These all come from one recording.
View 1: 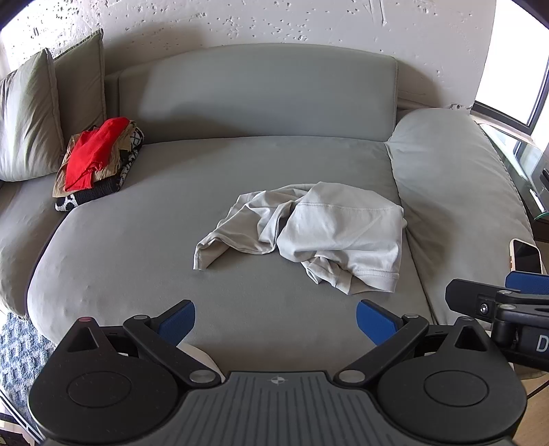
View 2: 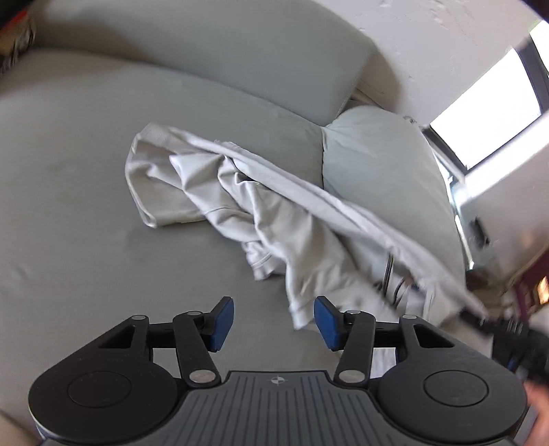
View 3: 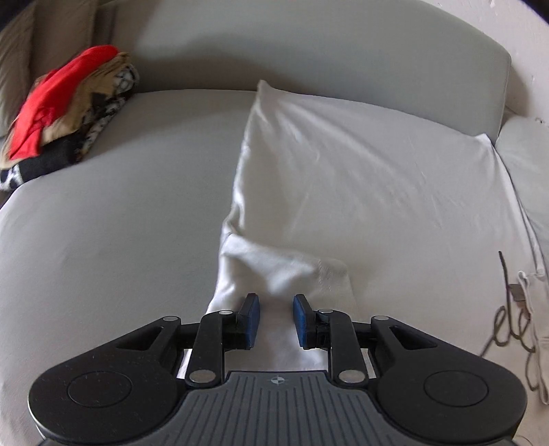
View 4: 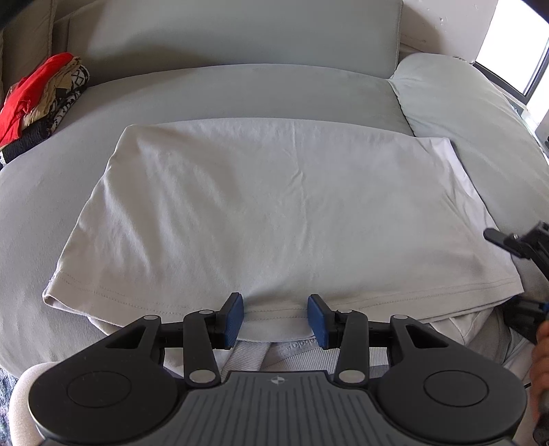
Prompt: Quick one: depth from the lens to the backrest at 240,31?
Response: 386 mm

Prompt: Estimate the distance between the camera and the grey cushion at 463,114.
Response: 295 mm

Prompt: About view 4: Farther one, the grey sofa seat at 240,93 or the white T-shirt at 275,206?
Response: the grey sofa seat

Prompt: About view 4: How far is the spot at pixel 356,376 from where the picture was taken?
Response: 59 mm

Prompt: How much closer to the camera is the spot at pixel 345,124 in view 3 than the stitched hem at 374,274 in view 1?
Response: 51 mm

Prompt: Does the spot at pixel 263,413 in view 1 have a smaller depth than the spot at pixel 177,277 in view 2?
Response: yep

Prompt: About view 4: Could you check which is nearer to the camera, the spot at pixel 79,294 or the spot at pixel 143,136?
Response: the spot at pixel 79,294

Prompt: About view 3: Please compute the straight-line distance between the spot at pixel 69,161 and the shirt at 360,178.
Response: 347 mm

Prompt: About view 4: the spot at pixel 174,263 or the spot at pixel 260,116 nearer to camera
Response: the spot at pixel 174,263

